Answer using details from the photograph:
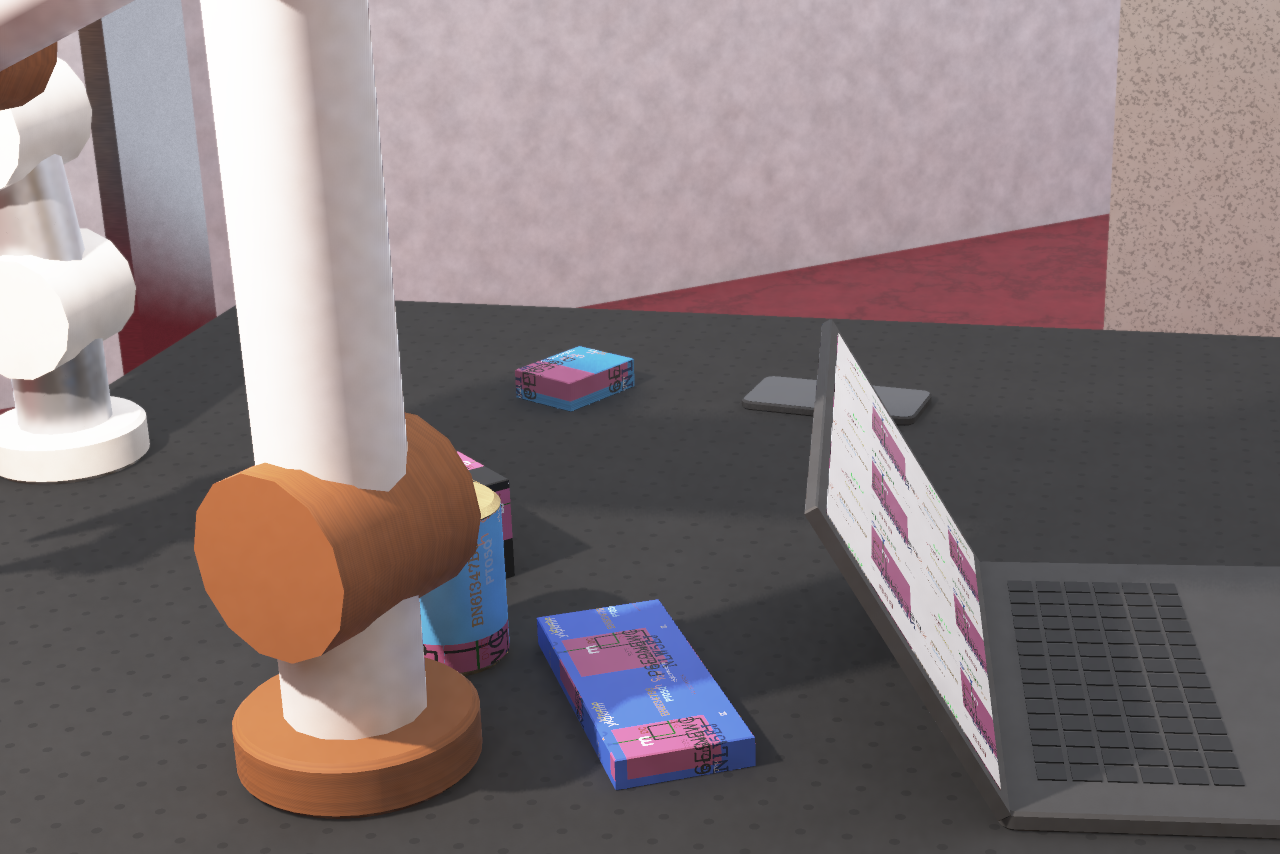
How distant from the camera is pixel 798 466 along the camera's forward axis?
5.075 feet

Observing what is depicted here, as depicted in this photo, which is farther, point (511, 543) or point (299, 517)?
point (511, 543)

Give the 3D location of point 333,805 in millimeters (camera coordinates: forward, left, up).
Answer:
(1053, 170, -209)

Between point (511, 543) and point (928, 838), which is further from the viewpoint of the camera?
point (511, 543)

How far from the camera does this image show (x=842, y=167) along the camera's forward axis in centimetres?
456.6

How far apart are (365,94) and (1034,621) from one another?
1.834 ft

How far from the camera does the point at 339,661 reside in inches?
41.58

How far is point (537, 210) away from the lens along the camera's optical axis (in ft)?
13.840

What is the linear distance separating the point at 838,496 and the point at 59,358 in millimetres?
766

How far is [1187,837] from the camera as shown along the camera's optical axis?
1014 millimetres

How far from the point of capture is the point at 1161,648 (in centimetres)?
119.4

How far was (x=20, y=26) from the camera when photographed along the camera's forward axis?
1.040m

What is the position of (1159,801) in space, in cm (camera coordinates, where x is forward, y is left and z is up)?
(102.6, -28.0, -20.2)

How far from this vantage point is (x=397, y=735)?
3.529 feet

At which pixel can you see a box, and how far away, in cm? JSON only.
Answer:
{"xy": [644, 695], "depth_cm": 114.3}

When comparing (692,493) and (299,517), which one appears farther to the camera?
(692,493)

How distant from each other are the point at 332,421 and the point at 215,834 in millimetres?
242

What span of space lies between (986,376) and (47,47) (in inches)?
36.35
